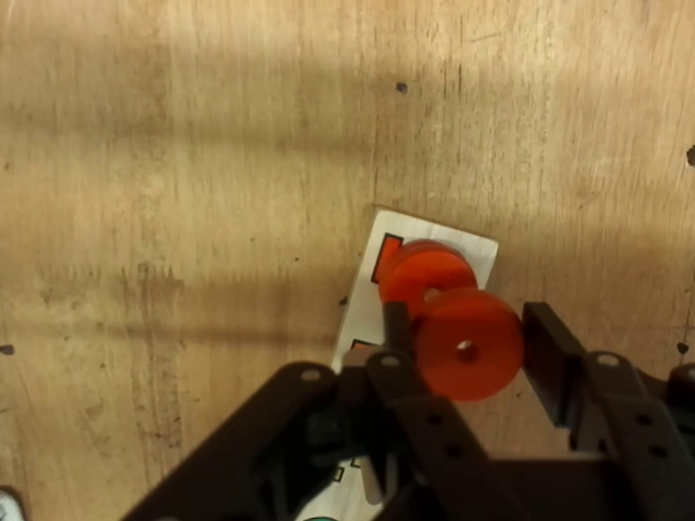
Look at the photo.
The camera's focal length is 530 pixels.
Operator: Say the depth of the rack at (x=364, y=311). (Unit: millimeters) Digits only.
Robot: 232
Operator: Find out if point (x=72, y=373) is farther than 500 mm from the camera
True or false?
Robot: False
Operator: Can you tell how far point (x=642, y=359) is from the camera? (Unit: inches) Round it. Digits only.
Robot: 10
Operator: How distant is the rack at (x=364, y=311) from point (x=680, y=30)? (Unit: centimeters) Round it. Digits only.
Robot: 18
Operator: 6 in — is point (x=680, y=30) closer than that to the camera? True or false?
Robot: False
